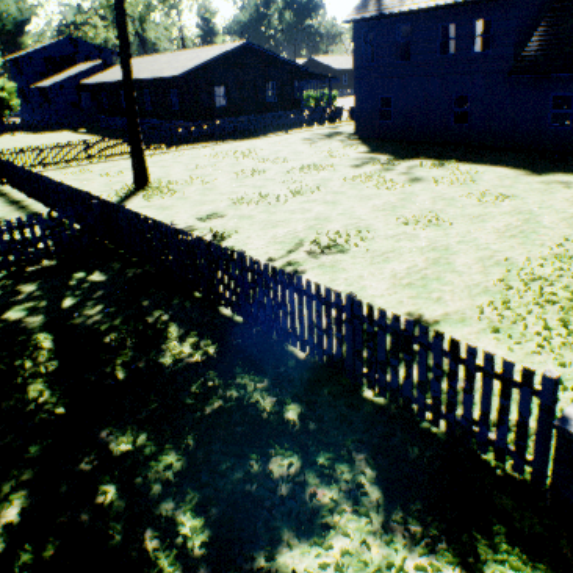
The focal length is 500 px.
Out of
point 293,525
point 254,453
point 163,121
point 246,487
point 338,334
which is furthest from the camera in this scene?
point 163,121

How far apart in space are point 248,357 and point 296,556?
11.1 feet

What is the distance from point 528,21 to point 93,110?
46.0 m

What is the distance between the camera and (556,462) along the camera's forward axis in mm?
4735

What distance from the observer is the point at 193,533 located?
4928 millimetres

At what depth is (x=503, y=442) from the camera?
17.4ft

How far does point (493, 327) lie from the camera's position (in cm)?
802

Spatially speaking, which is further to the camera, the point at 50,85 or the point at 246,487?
the point at 50,85

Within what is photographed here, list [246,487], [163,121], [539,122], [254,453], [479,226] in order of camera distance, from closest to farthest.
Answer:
[246,487] → [254,453] → [479,226] → [539,122] → [163,121]

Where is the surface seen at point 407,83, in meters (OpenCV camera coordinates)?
(6.86, -11.52, 27.39)

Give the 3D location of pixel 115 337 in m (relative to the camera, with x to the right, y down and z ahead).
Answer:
(-2.82, 0.80, 8.32)

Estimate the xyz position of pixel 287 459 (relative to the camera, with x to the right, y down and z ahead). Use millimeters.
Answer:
(7, 1883, 5757)

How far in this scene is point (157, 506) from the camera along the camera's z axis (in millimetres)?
5251

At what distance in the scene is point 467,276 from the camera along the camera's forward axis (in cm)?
1008

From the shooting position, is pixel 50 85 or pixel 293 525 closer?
pixel 293 525

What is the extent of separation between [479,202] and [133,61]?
151ft

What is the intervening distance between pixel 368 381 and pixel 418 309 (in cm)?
268

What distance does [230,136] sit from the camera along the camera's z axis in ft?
109

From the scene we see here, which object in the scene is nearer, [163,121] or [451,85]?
[451,85]

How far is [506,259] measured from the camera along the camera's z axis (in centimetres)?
1069

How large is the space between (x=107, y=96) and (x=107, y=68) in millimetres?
7830

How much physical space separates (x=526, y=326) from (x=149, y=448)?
589 cm

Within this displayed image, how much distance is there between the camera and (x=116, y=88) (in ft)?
151
